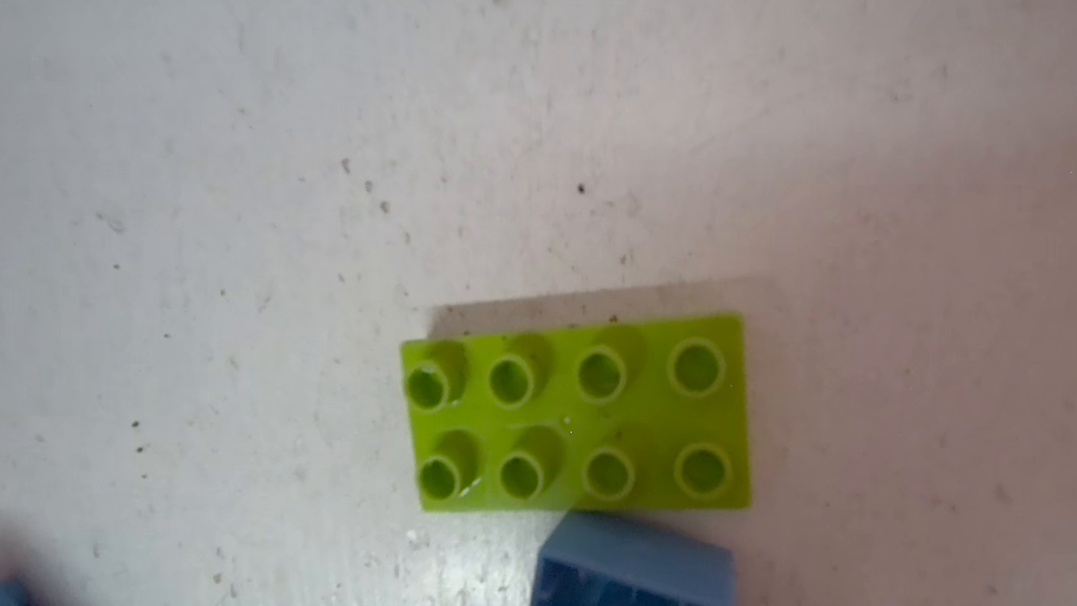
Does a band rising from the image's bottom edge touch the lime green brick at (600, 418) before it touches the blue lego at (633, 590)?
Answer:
no
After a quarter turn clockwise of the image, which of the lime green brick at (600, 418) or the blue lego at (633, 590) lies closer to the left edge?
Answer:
the blue lego
